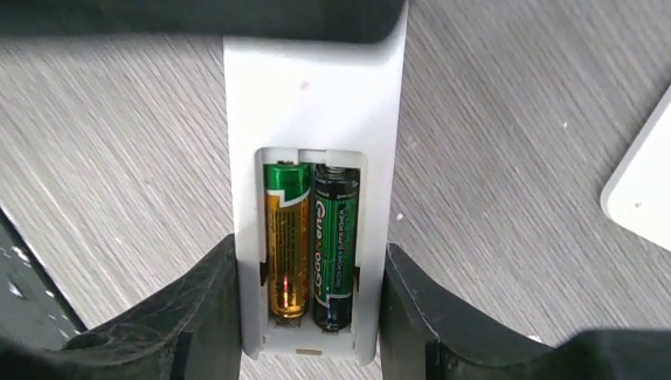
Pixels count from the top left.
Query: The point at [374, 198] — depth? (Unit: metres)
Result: 0.109 metres
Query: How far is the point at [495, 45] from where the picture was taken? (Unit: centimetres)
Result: 20.7 centimetres
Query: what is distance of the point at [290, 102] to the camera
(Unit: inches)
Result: 4.0 inches
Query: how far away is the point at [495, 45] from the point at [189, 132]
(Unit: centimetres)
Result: 14.0 centimetres
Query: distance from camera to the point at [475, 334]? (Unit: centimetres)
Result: 7.7 centimetres
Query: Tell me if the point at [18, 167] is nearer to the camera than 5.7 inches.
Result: nope
